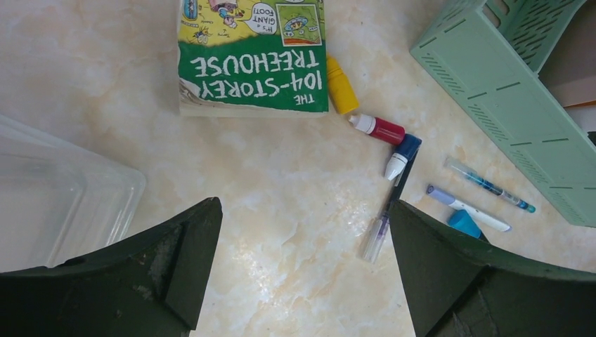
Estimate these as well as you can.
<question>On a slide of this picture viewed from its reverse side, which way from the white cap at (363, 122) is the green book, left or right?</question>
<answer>Right</answer>
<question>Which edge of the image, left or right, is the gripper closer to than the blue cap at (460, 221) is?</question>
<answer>Left</answer>
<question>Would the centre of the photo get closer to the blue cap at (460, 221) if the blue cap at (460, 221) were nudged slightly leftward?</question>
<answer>Yes</answer>
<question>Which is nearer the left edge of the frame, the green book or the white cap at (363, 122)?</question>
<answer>The green book</answer>
